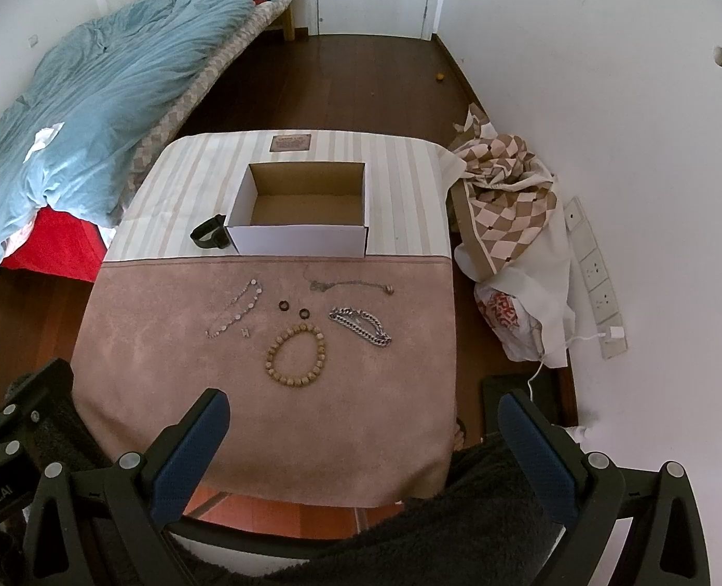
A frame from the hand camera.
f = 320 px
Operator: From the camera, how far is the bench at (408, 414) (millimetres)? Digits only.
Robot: 351
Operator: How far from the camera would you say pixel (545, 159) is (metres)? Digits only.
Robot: 0.844
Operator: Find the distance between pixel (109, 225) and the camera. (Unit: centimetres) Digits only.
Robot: 49.9
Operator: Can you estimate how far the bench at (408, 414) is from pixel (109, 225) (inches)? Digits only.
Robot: 25.8
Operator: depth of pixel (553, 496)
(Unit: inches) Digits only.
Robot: 2.5
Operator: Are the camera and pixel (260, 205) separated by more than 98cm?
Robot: No.
